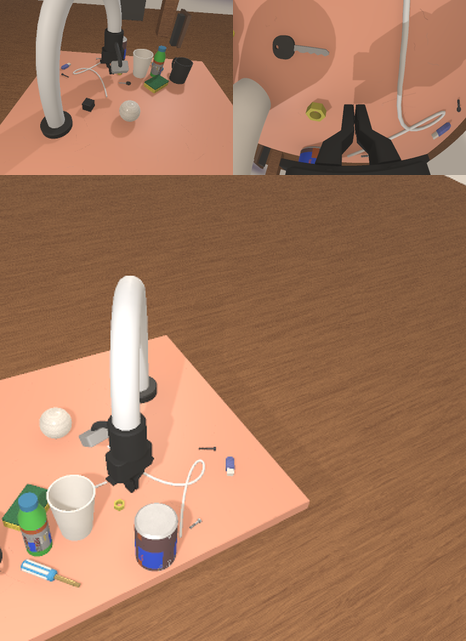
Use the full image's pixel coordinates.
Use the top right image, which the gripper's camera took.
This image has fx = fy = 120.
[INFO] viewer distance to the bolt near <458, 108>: 14.3 cm
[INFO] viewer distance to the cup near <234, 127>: 5.4 cm
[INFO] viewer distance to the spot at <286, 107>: 12.4 cm
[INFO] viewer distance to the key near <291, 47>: 8.3 cm
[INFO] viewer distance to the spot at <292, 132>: 15.4 cm
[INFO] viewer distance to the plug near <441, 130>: 17.3 cm
